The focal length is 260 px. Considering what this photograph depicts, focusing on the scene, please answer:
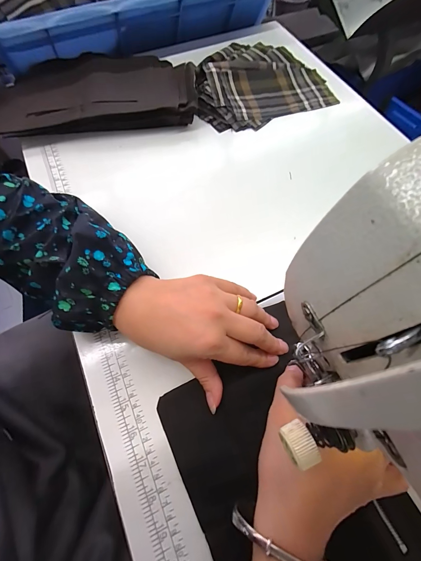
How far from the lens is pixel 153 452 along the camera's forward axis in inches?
9.13

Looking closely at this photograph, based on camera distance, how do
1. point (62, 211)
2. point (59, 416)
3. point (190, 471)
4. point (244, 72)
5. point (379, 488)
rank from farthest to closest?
point (244, 72) → point (59, 416) → point (62, 211) → point (190, 471) → point (379, 488)

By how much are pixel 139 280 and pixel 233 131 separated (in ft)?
0.989

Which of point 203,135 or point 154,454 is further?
point 203,135

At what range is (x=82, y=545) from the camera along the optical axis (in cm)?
31.4

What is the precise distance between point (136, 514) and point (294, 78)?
616mm

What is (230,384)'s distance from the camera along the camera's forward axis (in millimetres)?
252

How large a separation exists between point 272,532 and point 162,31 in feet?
2.254

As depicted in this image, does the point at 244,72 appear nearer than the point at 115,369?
No

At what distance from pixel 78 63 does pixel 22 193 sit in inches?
12.85

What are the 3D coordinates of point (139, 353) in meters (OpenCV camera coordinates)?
(-0.073, 0.075, 0.268)

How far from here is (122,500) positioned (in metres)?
0.218

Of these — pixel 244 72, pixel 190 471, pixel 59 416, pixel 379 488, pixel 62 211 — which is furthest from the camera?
pixel 244 72

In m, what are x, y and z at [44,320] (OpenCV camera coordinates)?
(-0.275, 0.067, 0.432)

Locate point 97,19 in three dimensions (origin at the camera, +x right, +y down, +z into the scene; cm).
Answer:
(-17.7, -41.2, 41.1)

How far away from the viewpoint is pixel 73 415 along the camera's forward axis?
1.278 feet

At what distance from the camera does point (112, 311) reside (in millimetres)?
225

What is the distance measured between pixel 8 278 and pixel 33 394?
0.694 feet

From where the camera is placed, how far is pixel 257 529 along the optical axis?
16.9 centimetres

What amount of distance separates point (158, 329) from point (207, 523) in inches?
6.31

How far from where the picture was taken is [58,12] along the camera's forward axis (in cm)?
38.3

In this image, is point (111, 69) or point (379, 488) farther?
point (111, 69)

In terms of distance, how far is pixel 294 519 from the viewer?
165 millimetres
